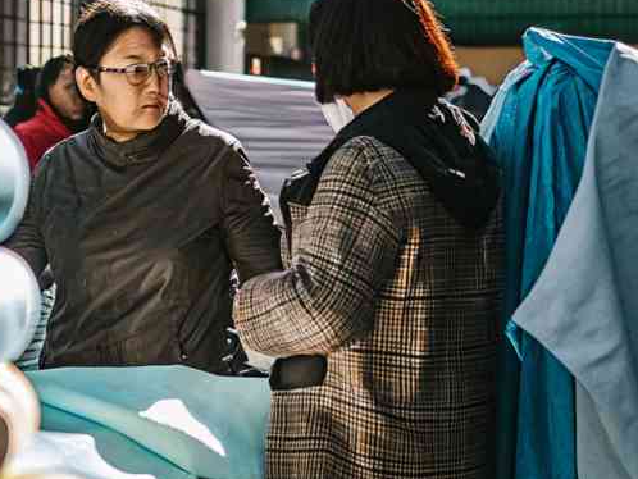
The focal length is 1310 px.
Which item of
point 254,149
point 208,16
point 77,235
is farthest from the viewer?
point 208,16

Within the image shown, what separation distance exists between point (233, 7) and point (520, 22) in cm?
635

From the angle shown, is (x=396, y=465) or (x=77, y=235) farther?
(x=77, y=235)

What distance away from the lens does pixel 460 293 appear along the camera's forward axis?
213 centimetres

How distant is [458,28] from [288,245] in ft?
75.5

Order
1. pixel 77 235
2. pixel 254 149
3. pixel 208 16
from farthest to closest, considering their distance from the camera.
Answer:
1. pixel 208 16
2. pixel 254 149
3. pixel 77 235

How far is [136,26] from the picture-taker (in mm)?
2700

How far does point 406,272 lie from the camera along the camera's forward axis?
6.85ft

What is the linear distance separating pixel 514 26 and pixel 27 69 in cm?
1841

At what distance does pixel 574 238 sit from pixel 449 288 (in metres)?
0.23

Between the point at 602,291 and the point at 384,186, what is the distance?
36 centimetres

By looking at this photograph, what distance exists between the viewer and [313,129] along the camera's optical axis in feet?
16.2

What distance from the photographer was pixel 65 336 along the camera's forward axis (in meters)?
2.70

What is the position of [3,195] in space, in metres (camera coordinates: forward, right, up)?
(1.01, -0.25, 0.03)

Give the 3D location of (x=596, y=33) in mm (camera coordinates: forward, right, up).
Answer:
(23219, 4811, 3587)

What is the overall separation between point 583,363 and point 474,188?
0.32m

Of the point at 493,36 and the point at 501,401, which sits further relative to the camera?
the point at 493,36

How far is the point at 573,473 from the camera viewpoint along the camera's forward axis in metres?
2.11

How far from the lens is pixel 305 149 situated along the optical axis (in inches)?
194

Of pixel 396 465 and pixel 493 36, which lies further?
pixel 493 36

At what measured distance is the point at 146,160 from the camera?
2750 millimetres

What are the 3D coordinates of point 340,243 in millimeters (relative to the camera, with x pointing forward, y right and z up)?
(2027, 32, -7)

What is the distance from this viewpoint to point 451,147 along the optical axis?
2.10 metres
